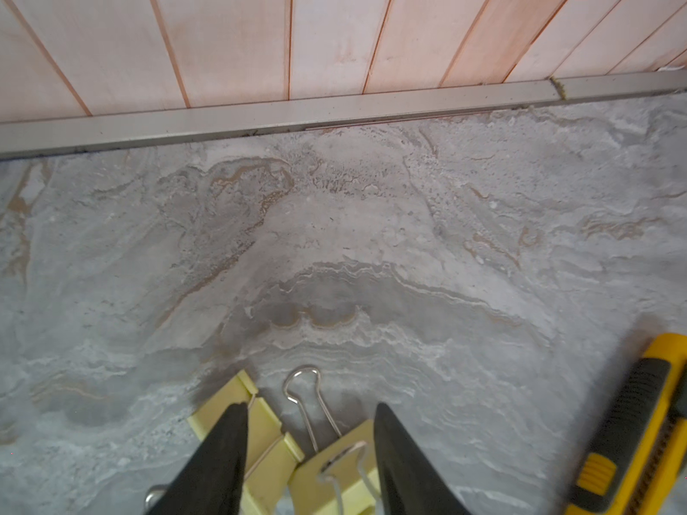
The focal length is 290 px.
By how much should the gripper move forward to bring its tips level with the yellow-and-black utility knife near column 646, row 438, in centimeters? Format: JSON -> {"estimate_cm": 3.6}
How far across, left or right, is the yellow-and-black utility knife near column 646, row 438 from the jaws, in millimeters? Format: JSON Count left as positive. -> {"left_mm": -178}
